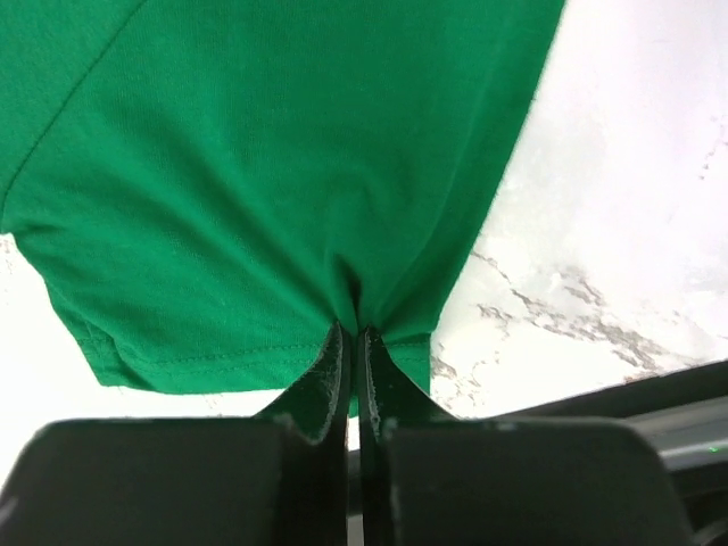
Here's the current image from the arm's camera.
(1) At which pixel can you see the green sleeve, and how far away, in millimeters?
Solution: [262, 171], 127mm
